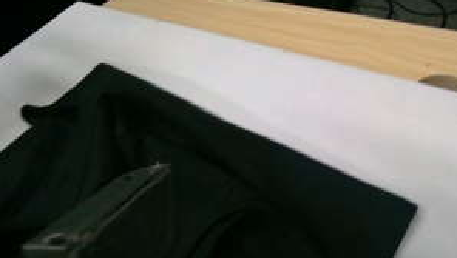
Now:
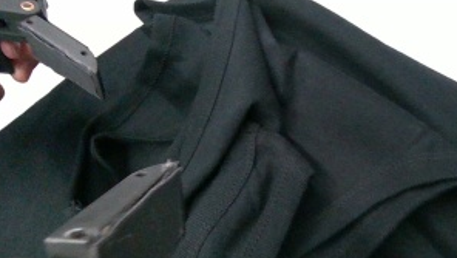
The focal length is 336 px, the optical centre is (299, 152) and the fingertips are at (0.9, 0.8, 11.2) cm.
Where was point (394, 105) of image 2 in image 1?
[209, 164]
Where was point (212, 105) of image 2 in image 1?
[77, 191]
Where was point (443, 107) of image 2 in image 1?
[250, 159]
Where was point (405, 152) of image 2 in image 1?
[216, 197]
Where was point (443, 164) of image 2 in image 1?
[237, 201]
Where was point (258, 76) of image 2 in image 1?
[111, 160]
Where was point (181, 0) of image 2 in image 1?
[61, 103]
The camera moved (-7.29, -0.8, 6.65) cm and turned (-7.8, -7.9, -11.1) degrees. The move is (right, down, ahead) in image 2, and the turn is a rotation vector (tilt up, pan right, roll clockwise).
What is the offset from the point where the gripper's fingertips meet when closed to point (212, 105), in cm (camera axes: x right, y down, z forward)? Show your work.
In image 1: (77, 191)
Lens distortion: small
Without the rotation = (77, 191) rotated by (7.8, 7.9, 11.1) degrees = (139, 108)
Shift in x = 139 - 212 = -73 px
Pixels from centre = 139 - 299 = -160 px
Depth = (focal length * move right - pixels from centre * move ahead) / shift = (336 * (-7.29) - (-160) * 6.65) / (-73) = (-2449.44 - (-1064)) / (-73) = -1385.44 / (-73) = 19.0 cm
Right of the camera = (x - centre x) * depth / focal length = (212 - 299) * 19.0 / 336 = -4.9 cm
Down from the camera = (y - centre y) * depth / focal length = (105 - 152) * 19.0 / 336 = -2.7 cm
From the fingertips = (right, down, depth) - fingertips = (-4.9, -2.7, 19.0) - (0.9, 0.8, 11.2) = (-5.8, -3.5, 7.8) cm
Would the fingertips close on that exact spot? no
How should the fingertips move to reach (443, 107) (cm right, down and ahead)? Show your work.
In image 1: (250, 159)
Lens distortion: small
Without the rotation = (250, 159) rotated by (7.8, 7.9, 11.1) degrees = (300, 108)
Shift in x = 300 - 443 = -143 px
Pixels from centre = 300 - 299 = 1 px
Depth = (focal length * move right - pixels from centre * move ahead) / shift = (336 * (-7.29) - 1 * 6.65) / (-143) = (-2449.44 - 6.65) / (-143) = -2456.09 / (-143) = 17.2 cm
Right of the camera = (x - centre x) * depth / focal length = (443 - 299) * 17.2 / 336 = 7.4 cm
Down from the camera = (y - centre y) * depth / focal length = (107 - 152) * 17.2 / 336 = -2.3 cm
From the fingertips = (right, down, depth) - fingertips = (7.4, -2.3, 17.2) - (0.9, 0.8, 11.2) = (6.5, -3.1, 6.0) cm
Would the fingertips close on that exact spot? no
